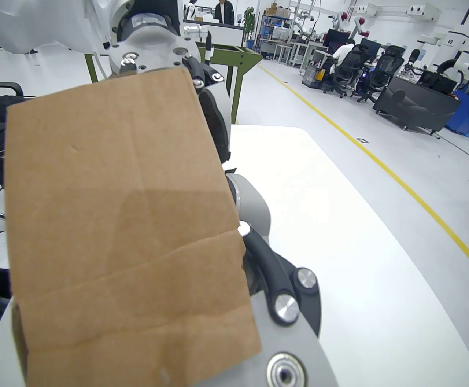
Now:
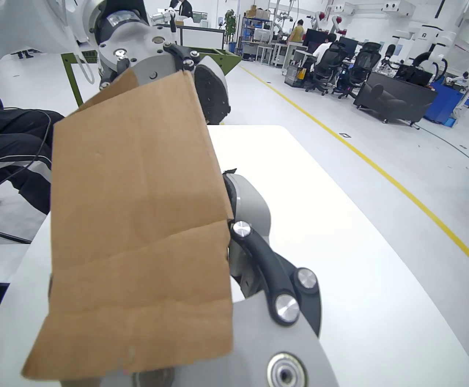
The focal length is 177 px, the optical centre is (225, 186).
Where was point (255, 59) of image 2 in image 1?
[272, 57]
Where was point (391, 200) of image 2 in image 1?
[407, 211]
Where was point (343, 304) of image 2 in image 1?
[362, 324]
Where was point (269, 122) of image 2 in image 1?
[283, 122]
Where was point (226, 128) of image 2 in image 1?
[242, 127]
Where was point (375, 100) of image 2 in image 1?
[396, 105]
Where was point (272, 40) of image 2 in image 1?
[291, 39]
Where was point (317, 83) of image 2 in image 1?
[336, 84]
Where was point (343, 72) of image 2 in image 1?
[364, 74]
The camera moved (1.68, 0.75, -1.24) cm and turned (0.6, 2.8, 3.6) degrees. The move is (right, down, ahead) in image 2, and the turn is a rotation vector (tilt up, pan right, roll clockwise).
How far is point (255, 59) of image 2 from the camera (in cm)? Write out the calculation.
Match in image 1: (272, 57)
Lens distortion: too large to triangulate
Estimated depth ~ 580.4 cm
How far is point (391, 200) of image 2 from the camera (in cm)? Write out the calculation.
Match in image 1: (407, 211)
Lens distortion: too large to triangulate
Estimated depth ~ 139.5 cm
